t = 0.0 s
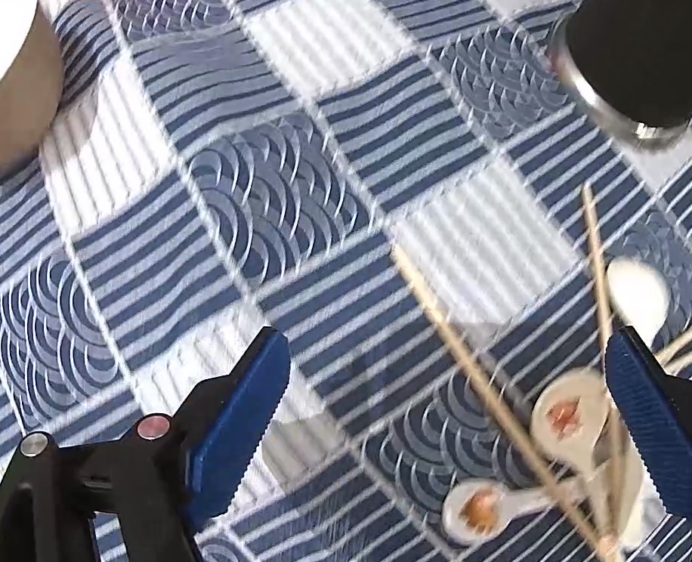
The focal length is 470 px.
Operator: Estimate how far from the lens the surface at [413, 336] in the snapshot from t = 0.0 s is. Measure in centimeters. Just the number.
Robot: 20.4
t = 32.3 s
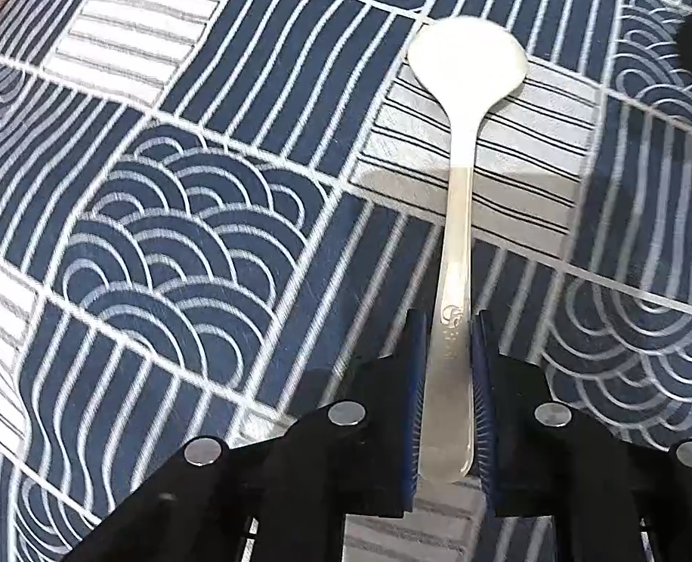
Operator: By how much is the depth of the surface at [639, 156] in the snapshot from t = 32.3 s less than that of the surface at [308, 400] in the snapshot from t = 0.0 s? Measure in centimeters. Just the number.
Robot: 5.8
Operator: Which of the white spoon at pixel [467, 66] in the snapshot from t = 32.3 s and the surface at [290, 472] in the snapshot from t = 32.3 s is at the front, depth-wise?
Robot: surface at [290, 472] in the snapshot from t = 32.3 s
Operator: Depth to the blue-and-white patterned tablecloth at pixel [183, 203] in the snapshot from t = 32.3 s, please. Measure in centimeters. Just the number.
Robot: 14.1
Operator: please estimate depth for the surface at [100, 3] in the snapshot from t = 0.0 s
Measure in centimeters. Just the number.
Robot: 22.1
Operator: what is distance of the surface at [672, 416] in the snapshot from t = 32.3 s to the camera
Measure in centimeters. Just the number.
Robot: 12.4
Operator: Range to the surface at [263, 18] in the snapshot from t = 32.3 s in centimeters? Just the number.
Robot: 15.1
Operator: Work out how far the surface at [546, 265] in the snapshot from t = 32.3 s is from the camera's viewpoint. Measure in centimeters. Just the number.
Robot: 13.4
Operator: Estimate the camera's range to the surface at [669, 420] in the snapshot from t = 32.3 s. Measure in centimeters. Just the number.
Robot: 12.4
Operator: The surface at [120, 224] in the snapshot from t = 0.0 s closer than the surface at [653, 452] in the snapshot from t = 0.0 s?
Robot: No.
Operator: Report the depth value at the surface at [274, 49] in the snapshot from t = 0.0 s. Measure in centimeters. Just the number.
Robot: 23.2
